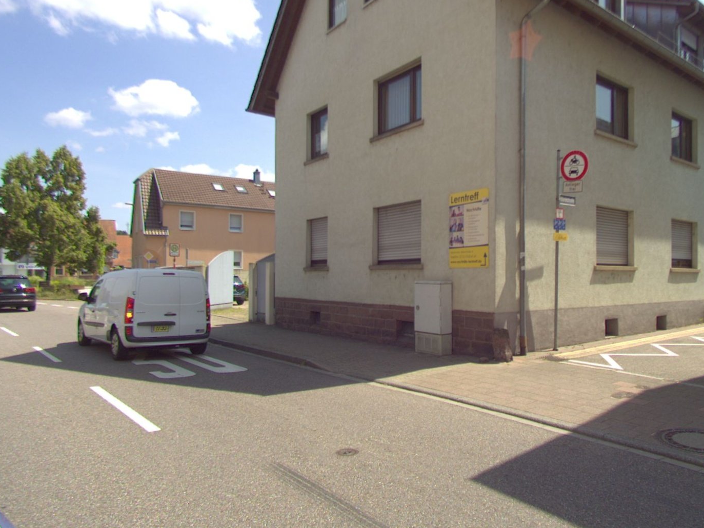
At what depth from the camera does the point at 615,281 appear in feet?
36.0

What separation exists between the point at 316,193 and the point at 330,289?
8.62 feet

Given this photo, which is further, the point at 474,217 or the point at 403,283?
the point at 403,283

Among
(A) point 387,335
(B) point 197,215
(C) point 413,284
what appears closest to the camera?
(C) point 413,284

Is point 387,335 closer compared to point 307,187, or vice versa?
point 387,335

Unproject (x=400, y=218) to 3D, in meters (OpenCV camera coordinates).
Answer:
(1.10, -0.98, 11.27)

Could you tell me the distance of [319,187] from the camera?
1402 centimetres

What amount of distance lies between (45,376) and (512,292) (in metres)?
7.68

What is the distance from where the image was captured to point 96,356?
10886mm

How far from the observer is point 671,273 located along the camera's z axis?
12.5 metres

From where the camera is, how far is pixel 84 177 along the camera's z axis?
42.0m

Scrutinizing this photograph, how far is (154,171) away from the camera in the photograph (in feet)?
136

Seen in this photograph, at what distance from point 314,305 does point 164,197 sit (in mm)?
28153

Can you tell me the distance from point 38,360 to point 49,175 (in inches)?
1434

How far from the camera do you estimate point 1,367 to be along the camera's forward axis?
9.22 meters

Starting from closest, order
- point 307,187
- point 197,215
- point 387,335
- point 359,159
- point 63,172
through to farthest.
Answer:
point 387,335 → point 359,159 → point 307,187 → point 197,215 → point 63,172

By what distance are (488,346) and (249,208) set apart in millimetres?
34224

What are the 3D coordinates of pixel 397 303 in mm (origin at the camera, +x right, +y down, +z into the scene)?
(1007, 829, 11051)

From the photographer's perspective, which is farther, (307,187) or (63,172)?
(63,172)

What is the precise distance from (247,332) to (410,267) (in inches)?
247

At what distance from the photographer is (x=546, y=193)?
9.60 meters

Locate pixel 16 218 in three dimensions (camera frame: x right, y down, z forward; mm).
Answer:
(-23590, -3098, 38675)

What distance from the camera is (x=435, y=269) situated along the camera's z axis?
10048 millimetres
